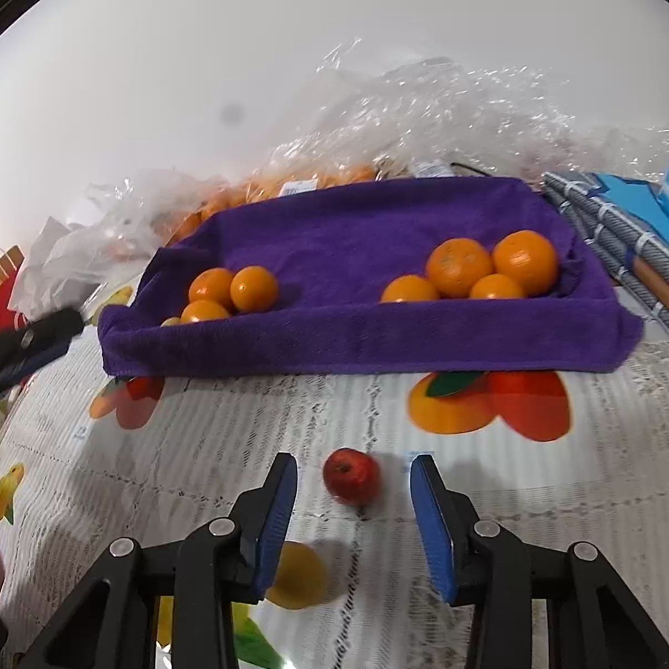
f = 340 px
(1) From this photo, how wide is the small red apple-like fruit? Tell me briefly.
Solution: 2.2 centimeters wide.
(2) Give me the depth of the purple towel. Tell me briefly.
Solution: Estimated at 28.2 centimeters.
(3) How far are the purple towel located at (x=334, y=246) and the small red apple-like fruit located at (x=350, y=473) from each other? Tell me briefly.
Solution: Approximately 21.6 centimeters.
